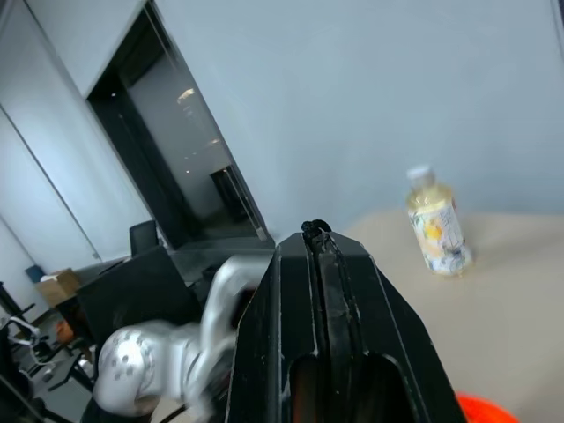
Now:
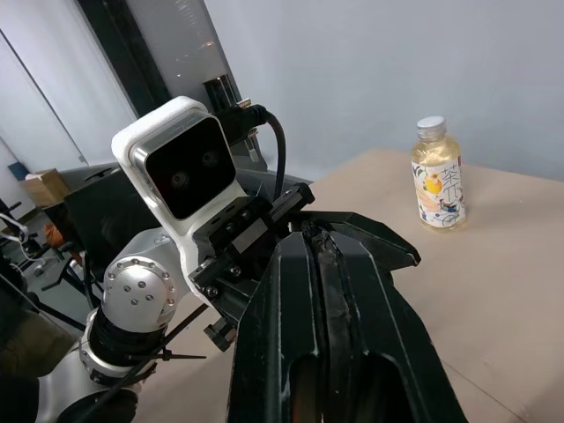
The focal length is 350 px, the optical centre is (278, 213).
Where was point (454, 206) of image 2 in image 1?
[458, 252]
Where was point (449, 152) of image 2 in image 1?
[442, 196]
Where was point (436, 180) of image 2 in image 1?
[435, 226]
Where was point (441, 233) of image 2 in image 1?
[451, 281]
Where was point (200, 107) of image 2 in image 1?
moved
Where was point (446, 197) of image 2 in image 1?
[448, 243]
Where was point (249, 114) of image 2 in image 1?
moved
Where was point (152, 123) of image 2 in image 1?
moved
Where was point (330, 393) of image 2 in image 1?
on the gripper
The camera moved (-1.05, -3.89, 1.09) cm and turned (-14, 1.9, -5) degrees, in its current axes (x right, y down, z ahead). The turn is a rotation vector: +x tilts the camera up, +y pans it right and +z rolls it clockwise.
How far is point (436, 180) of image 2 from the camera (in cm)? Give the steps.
Match in image 1: (435, 226)
Lens distortion: small
Without the rotation = (435, 226) rotated by (14, -1.9, 5) degrees = (426, 153)
Disparity in y = 153 − 180 = -27 px
Pixels from centre = 153 − 213 = -60 px
Depth = (focal length × move down − pixels from centre × move ahead) / disparity = (350 × (-3.89) − (-60) × 1.09) / (-27) = (-1361.5 − (-65.4)) / (-27) = -1296.1 / (-27) = 48.0 cm
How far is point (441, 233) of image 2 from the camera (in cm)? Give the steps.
Match in image 1: (451, 281)
Lens distortion: small
Without the rotation = (451, 281) rotated by (14, -1.9, 5) degrees = (431, 208)
Disparity in y = 208 − 233 = -25 px
Pixels from centre = 208 − 213 = -5 px
Depth = (focal length × move down − pixels from centre × move ahead) / disparity = (350 × (-3.89) − (-5) × 1.09) / (-25) = (-1361.5 − (-5.45)) / (-25) = -1356.05 / (-25) = 54.2 cm
